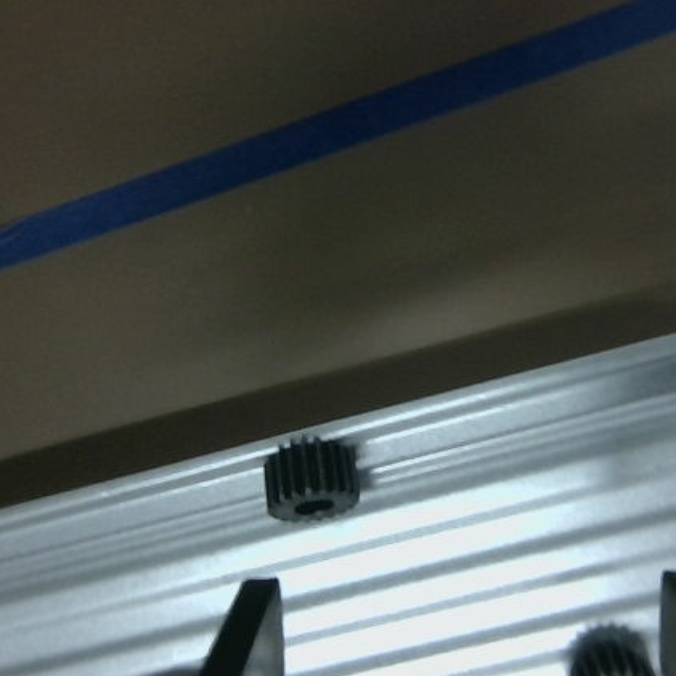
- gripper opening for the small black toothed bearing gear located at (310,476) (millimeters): 21
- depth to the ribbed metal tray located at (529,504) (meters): 0.181
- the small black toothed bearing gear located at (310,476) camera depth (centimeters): 17.0
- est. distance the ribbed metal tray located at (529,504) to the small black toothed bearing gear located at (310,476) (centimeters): 5.3
